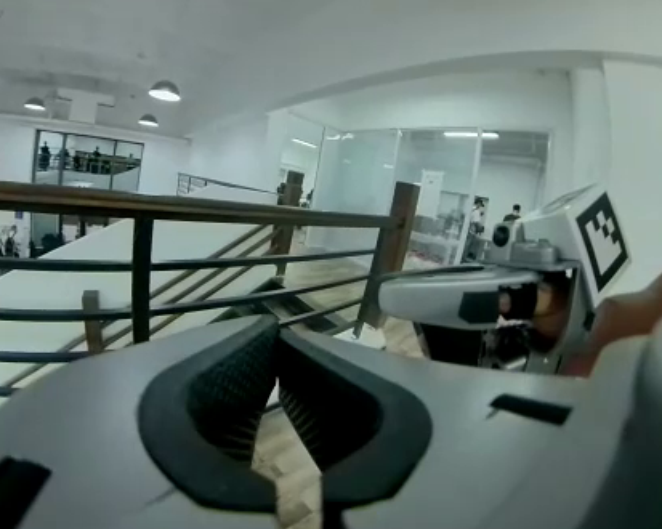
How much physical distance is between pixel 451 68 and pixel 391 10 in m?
0.74

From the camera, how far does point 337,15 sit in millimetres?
1628

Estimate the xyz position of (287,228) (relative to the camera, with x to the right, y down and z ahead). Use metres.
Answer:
(-0.492, -0.412, 2.741)

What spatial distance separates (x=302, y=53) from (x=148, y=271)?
272.9cm

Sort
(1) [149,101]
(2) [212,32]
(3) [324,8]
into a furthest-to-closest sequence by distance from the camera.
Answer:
(1) [149,101]
(2) [212,32]
(3) [324,8]

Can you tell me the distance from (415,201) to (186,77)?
14.705 ft

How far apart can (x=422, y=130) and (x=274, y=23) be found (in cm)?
258.9

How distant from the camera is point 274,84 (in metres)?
2.36

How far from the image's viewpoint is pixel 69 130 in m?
2.97

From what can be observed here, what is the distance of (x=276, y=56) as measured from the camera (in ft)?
7.47

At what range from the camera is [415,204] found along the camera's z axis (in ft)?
5.88

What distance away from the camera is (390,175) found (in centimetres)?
367.6

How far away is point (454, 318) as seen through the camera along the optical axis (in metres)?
0.15

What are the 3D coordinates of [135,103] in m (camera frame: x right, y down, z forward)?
(-4.347, -3.563, 3.516)

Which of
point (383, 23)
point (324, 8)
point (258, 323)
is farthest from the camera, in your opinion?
point (324, 8)

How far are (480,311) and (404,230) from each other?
171.2 centimetres

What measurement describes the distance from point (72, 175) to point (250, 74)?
17.421ft

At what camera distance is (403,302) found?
15.2 cm

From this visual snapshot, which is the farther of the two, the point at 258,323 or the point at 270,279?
the point at 270,279

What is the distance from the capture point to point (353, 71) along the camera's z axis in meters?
1.70

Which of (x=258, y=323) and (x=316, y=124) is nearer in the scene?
(x=258, y=323)

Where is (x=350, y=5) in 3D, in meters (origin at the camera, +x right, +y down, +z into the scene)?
(0.338, -2.372, 1.517)
